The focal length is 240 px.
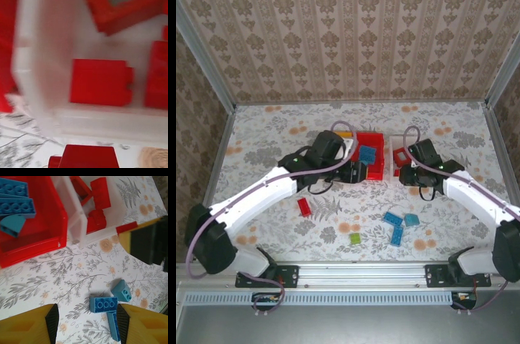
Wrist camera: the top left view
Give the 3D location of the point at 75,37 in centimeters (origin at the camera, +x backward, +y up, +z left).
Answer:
(-20.8, 4.0, 0.8)

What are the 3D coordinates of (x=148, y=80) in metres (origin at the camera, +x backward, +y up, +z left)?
(-0.173, 0.002, -0.046)

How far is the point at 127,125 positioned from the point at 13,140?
110 millimetres

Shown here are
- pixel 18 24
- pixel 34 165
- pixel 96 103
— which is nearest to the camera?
pixel 18 24

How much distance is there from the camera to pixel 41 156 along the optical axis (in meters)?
0.20

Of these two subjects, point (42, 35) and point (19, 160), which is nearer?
point (42, 35)

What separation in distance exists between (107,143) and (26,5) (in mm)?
120

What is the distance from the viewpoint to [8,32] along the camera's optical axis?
167 mm

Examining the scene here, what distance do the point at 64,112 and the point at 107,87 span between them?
0.03m

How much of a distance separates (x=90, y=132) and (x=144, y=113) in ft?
0.13

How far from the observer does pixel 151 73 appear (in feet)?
0.56

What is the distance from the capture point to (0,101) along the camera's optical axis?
0.17 meters

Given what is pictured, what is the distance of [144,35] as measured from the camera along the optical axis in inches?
7.80

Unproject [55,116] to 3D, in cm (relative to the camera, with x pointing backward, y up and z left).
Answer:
(-15.9, -2.2, 1.9)

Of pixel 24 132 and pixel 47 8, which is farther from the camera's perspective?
pixel 24 132

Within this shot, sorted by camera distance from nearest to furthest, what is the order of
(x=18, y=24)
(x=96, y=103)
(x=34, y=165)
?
(x=18, y=24)
(x=96, y=103)
(x=34, y=165)

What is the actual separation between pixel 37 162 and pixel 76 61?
0.10 metres

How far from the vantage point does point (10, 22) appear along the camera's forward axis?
16.8 centimetres

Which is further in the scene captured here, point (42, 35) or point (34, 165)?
point (34, 165)

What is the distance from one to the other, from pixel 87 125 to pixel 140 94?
0.06 m

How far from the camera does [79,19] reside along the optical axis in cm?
21.0

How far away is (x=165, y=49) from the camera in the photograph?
17.2 centimetres

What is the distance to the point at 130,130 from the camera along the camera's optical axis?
0.16 m
